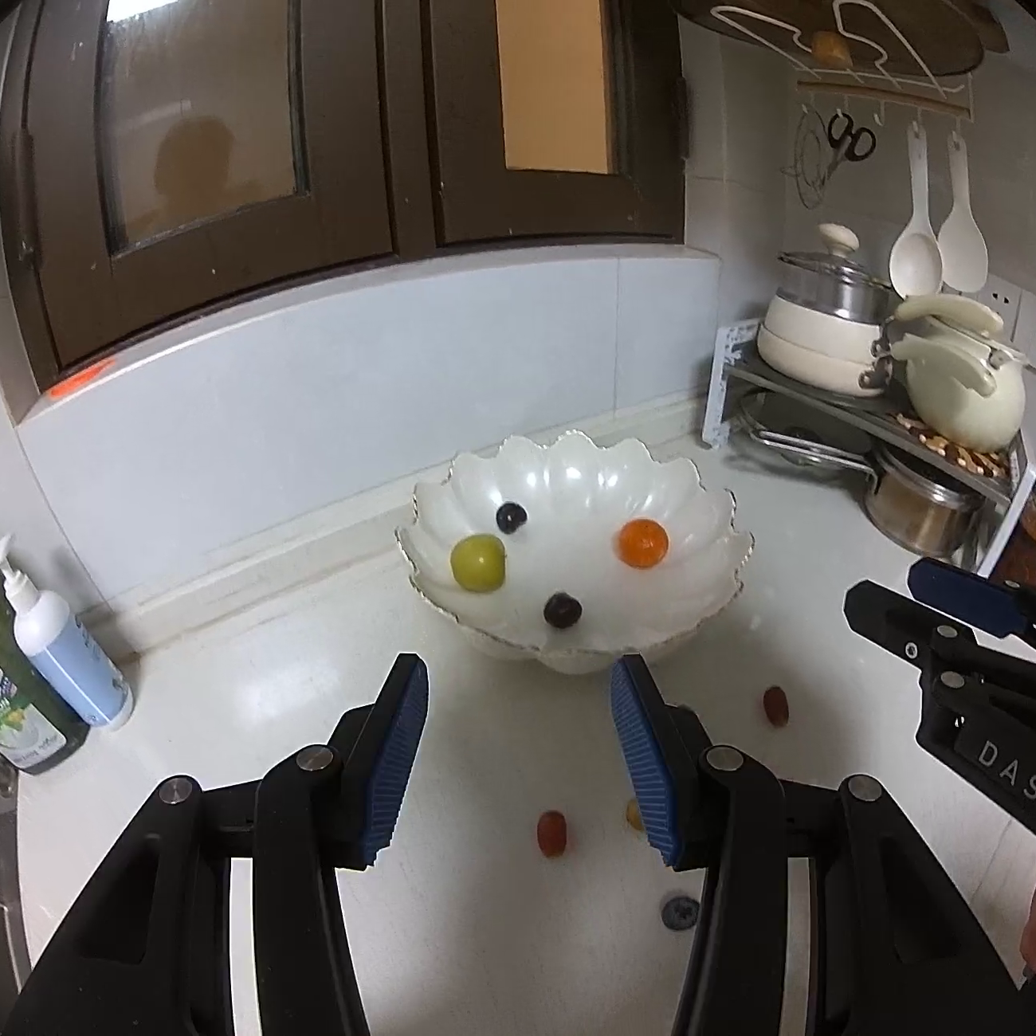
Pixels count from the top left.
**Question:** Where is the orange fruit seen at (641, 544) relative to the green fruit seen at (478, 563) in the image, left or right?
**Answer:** right

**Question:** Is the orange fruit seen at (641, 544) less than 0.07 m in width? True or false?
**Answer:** true

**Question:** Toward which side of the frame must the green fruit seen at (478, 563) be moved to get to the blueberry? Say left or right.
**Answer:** right

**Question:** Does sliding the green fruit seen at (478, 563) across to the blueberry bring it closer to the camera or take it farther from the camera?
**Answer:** closer

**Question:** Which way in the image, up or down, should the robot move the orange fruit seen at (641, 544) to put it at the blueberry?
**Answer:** down

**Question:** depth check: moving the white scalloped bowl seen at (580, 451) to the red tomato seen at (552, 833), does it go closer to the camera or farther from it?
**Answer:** closer

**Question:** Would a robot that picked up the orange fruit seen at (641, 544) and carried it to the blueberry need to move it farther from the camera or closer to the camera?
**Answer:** closer

